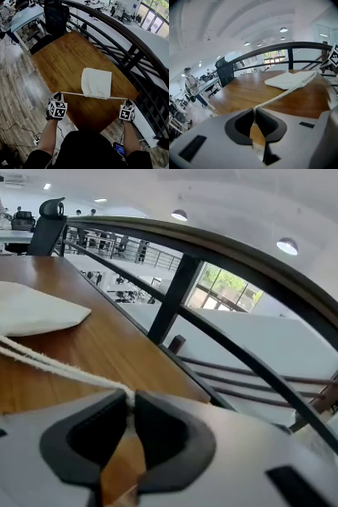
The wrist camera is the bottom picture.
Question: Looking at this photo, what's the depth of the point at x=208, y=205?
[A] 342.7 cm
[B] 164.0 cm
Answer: [A]

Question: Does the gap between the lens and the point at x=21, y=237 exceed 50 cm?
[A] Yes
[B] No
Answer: [A]

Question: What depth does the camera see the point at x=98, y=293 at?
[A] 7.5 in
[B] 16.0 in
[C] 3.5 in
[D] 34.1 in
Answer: [B]

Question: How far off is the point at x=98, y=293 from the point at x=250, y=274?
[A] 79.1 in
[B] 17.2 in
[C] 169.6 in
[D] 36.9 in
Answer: [B]

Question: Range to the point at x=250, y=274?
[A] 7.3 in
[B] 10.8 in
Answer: [B]

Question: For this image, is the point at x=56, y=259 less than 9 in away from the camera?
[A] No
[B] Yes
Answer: [A]

